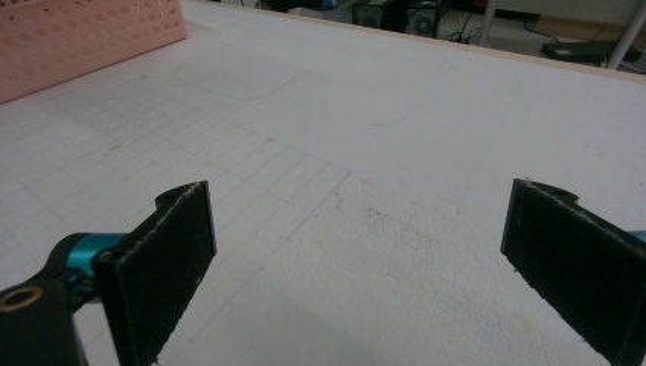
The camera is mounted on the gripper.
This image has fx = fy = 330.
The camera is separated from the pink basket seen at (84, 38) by 14.7 inches.
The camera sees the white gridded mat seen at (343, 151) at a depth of 10.1 inches.
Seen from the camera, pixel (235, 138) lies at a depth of 11.0 inches.
